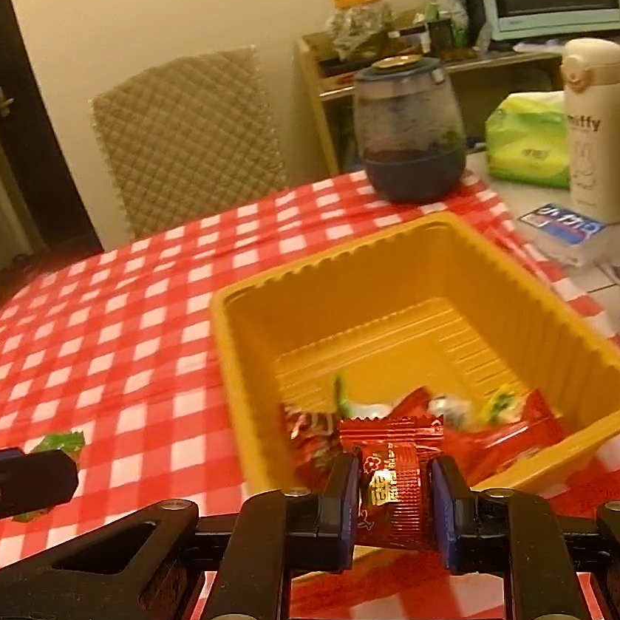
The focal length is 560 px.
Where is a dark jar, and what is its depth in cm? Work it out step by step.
Location: (408, 128)
Opposite edges: (355, 138), (462, 120)
Size in the image = √((462 - 355)² + (138 - 120)²) = 109 px
Actual size ≈ 12.5 cm
Depth = focal length · actual size / size in the image = 560 · 12.5 / 109 = 64.2 cm
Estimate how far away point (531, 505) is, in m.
0.090
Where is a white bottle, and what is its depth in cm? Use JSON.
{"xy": [596, 121], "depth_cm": 47.0}
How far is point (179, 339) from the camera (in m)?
0.508
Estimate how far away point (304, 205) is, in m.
0.701
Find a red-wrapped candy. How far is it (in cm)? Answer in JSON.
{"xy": [393, 479], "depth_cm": 13.1}
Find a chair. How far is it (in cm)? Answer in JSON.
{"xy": [190, 136], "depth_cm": 118.4}
